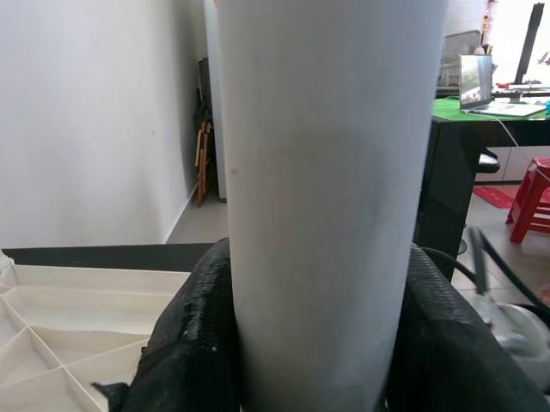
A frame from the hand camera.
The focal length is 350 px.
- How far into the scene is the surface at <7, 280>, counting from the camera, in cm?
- 46.9 cm.
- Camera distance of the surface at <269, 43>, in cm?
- 5.2 cm.
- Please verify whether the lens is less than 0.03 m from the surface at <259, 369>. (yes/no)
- No.
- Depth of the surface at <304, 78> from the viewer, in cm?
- 5.1 cm.
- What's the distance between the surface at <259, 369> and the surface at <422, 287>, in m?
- 0.033 m.
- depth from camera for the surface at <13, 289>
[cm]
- 45.5 cm.
